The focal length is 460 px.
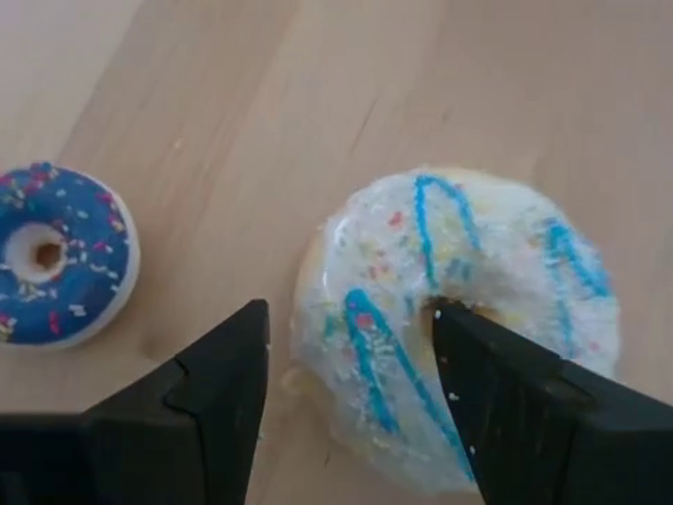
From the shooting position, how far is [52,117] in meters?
0.130

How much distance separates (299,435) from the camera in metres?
0.127

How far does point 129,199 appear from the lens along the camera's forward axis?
130 millimetres

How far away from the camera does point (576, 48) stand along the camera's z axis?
16.9cm

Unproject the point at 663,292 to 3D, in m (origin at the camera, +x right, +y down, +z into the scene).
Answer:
(0.107, 0.013, 0.157)

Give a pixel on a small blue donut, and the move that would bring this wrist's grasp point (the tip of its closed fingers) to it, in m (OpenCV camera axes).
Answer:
[37,274], offset (-0.078, -0.013, -0.001)

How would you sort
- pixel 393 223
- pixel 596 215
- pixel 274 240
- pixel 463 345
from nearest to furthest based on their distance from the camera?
pixel 463 345, pixel 393 223, pixel 274 240, pixel 596 215

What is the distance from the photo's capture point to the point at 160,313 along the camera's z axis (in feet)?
0.414

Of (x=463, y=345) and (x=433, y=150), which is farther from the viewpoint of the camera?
(x=433, y=150)

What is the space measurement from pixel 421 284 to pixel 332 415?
38 mm

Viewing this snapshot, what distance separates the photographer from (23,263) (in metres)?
0.108

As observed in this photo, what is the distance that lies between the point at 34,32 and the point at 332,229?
115mm

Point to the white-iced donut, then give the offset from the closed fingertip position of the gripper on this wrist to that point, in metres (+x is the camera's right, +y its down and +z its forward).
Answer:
(501, 260), offset (0.039, -0.016, 0.008)

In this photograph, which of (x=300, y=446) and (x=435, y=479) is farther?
(x=300, y=446)

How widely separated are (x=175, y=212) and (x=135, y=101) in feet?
0.125

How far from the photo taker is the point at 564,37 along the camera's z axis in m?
0.169

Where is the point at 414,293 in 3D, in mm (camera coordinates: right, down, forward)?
(18, 10, 111)

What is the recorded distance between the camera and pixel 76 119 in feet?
0.431

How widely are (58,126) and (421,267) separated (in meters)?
0.114
